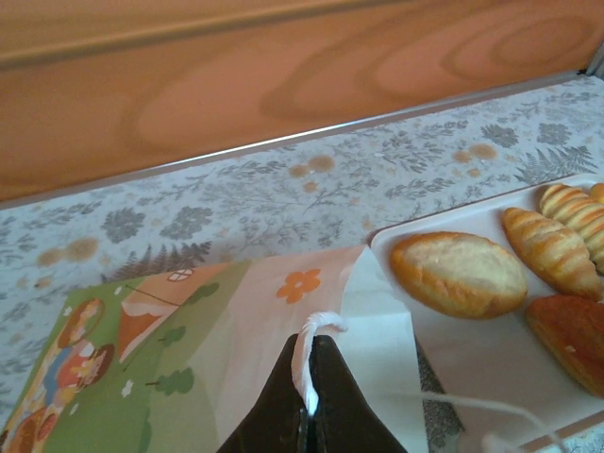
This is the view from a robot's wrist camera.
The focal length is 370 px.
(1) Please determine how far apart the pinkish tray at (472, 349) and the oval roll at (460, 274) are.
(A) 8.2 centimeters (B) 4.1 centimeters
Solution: A
